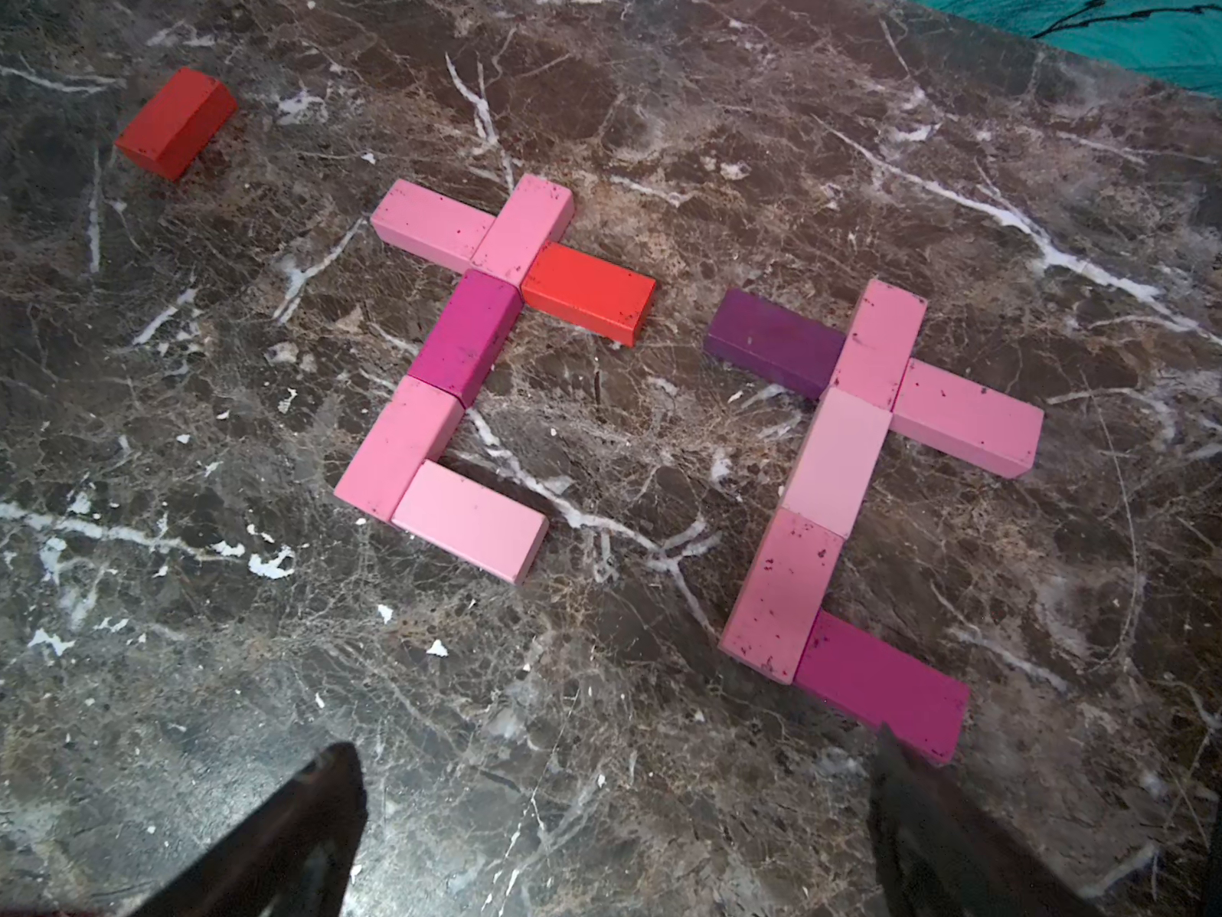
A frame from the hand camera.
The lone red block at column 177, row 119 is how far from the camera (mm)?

Around 293 mm.

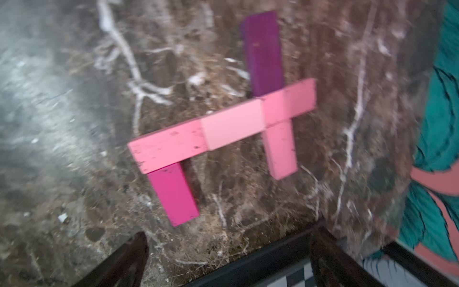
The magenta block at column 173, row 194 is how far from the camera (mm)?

Around 156 mm.

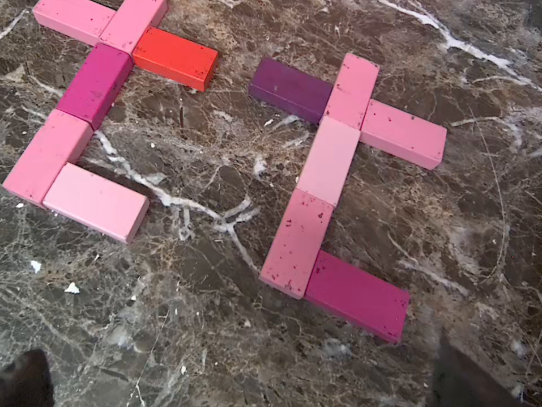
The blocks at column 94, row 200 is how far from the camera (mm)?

Around 248 mm.

